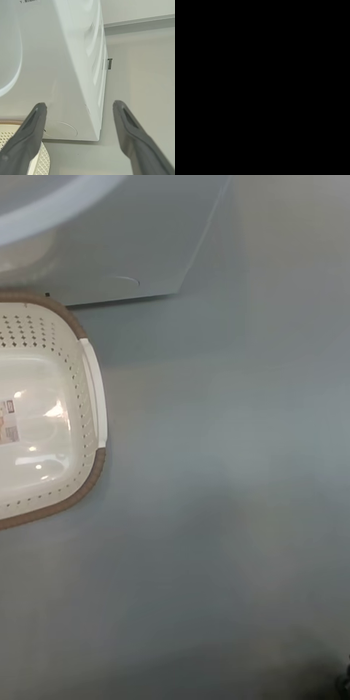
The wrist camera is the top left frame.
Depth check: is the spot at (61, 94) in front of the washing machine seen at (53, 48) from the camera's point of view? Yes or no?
no
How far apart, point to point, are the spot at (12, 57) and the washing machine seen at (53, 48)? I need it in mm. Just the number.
105
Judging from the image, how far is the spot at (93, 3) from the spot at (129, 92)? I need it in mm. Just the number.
330
